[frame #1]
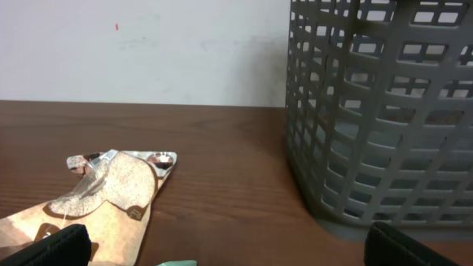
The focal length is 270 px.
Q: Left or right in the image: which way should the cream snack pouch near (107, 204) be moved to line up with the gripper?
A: right
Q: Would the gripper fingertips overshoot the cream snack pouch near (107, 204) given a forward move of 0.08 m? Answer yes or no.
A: no
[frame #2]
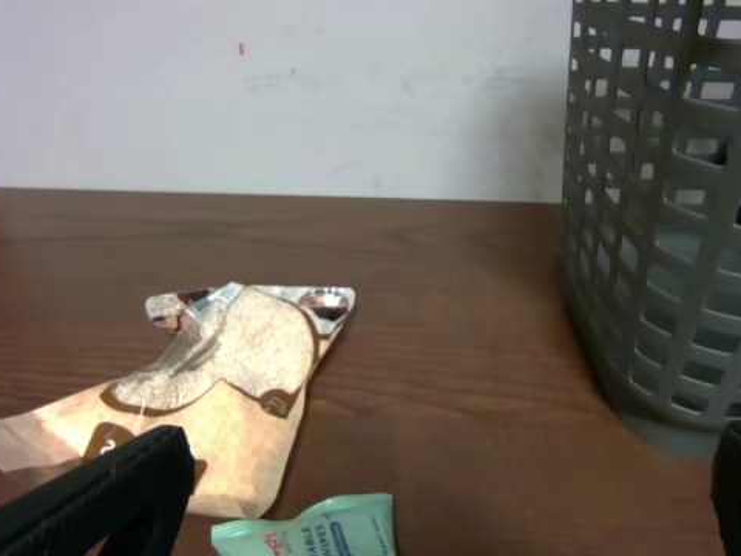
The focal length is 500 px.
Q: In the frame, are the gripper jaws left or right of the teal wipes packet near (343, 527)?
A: right
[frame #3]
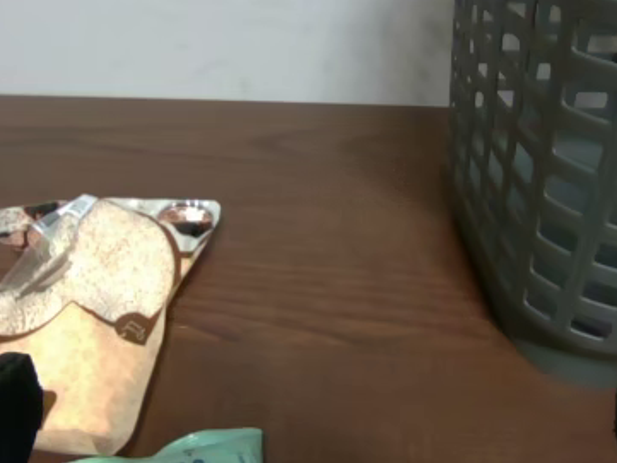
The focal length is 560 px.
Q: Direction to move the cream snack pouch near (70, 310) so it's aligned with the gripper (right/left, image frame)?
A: right
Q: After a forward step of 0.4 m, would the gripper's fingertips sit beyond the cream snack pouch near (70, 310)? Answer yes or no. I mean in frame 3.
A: yes
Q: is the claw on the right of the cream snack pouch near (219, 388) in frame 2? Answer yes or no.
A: yes
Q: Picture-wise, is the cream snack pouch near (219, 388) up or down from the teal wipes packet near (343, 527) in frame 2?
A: up
